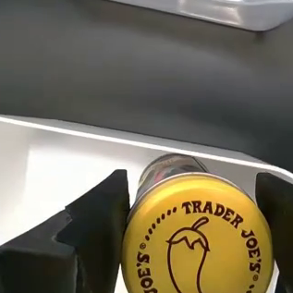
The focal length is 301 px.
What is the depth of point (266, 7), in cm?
13.8
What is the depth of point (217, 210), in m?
0.084
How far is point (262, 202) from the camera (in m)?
0.097
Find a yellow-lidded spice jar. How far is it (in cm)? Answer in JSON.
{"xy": [197, 243], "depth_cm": 8.5}
